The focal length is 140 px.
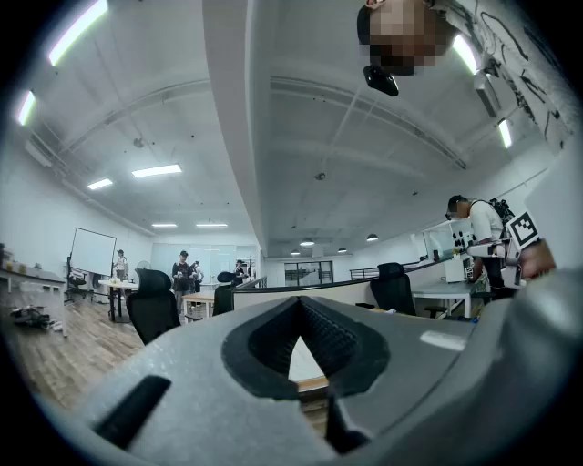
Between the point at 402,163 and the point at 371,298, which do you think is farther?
the point at 402,163

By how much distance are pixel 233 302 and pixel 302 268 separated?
6.20m

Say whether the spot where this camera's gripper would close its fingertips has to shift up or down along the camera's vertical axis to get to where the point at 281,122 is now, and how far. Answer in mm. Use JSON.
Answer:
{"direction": "up", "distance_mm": 2001}

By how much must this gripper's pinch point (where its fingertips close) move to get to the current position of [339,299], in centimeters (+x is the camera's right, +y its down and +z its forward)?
(40.1, 62.2, 110.5)

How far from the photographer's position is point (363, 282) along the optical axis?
1.32m

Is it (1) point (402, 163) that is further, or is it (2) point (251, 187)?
(1) point (402, 163)

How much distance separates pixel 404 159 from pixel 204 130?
470.9 centimetres

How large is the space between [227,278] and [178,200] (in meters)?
4.53

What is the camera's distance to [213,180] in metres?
3.47

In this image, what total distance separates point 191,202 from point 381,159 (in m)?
6.16

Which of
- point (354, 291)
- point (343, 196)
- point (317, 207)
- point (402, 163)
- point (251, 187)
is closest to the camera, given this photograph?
point (354, 291)

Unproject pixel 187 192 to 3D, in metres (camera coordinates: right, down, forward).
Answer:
(-3.572, -1.235, 3.696)

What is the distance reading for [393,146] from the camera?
251.1 centimetres

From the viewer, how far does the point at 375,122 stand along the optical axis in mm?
2006

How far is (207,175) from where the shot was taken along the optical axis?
320.6cm

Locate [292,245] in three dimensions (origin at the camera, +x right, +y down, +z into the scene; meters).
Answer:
(-0.210, 0.785, 7.115)

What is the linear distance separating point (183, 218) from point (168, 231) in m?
0.86

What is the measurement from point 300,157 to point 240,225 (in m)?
3.86

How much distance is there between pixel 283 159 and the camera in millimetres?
2960

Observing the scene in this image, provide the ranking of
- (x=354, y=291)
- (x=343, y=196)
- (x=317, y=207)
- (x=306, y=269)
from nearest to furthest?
1. (x=354, y=291)
2. (x=343, y=196)
3. (x=317, y=207)
4. (x=306, y=269)

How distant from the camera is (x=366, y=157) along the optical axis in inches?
114.74

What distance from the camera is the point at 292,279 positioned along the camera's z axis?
6.78 metres

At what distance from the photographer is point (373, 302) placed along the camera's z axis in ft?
4.14

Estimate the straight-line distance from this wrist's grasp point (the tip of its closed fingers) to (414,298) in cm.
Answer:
196.9

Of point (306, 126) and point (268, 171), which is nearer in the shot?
point (306, 126)

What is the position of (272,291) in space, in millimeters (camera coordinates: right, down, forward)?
(-211, 540, 1134)

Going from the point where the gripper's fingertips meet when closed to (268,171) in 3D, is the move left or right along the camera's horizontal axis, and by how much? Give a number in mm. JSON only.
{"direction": "left", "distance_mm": 729}
